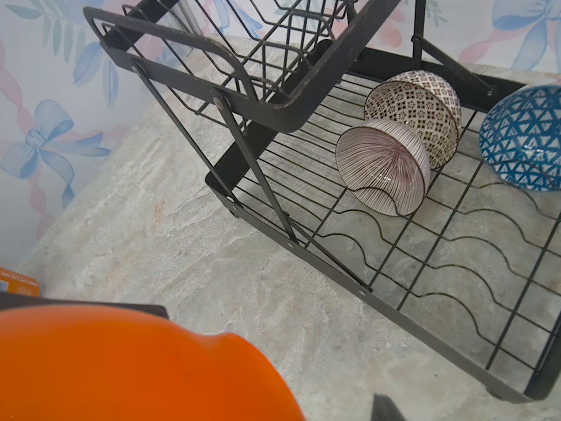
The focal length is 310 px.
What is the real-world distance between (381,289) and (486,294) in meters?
0.108

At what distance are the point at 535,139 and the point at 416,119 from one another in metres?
0.147

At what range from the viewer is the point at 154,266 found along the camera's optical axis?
468 millimetres

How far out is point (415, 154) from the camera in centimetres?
29.3

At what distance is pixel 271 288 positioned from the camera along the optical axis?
0.391 meters

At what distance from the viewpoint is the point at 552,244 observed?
0.295m

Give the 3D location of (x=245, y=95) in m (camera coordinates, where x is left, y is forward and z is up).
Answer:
(0.019, 0.179, 0.059)

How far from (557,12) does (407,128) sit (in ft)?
0.869

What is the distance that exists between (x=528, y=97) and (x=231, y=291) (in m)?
0.397

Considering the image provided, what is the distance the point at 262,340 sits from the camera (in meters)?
0.362

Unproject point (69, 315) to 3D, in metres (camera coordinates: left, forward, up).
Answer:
(0.044, 0.067, -0.021)

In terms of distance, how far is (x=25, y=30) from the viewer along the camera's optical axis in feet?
1.852

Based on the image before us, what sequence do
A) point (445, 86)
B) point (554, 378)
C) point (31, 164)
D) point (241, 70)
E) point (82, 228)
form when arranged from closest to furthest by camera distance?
1. point (241, 70)
2. point (554, 378)
3. point (445, 86)
4. point (82, 228)
5. point (31, 164)

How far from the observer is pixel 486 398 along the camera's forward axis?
26.4 cm

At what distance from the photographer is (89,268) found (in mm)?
510

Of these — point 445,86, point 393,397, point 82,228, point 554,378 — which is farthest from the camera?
point 82,228

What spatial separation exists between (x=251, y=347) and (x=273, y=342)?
28.9 centimetres

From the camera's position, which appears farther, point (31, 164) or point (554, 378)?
point (31, 164)

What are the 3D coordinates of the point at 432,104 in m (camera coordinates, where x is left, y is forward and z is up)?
(-0.155, 0.312, 0.100)

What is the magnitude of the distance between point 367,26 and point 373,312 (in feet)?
0.859

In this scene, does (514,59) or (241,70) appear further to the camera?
(514,59)

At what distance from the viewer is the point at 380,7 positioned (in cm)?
19.0

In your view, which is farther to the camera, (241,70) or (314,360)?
(314,360)
